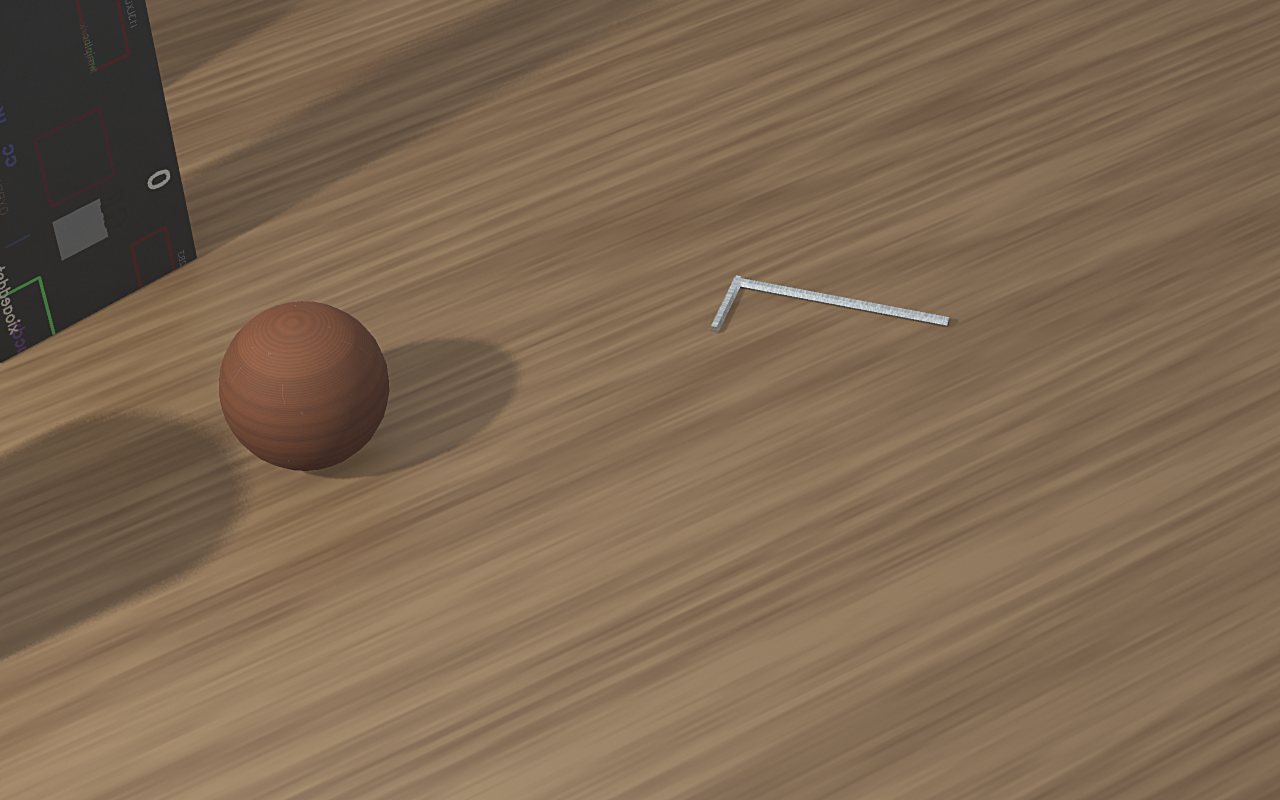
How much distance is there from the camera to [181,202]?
0.927 m

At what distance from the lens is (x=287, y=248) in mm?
950

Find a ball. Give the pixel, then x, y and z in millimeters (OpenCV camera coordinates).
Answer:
[303,386], at (-109, -4, 821)

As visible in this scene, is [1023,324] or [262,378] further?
[1023,324]

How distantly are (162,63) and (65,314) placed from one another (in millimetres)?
167

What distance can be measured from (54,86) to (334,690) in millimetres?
235

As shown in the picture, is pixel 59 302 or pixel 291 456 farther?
pixel 59 302

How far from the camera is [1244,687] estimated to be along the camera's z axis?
2.539 feet

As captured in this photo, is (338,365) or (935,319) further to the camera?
(935,319)

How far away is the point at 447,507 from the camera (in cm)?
84.5

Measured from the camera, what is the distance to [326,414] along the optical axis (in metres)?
0.825

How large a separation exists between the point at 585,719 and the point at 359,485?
13.1cm

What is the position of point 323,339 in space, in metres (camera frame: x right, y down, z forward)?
(-0.103, -0.020, 0.827)

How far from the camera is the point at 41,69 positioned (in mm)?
854

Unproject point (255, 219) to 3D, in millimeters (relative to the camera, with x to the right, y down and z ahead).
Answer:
(-146, -69, 964)

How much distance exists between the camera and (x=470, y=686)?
786mm

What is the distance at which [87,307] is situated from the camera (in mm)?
922

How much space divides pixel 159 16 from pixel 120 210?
0.186 meters
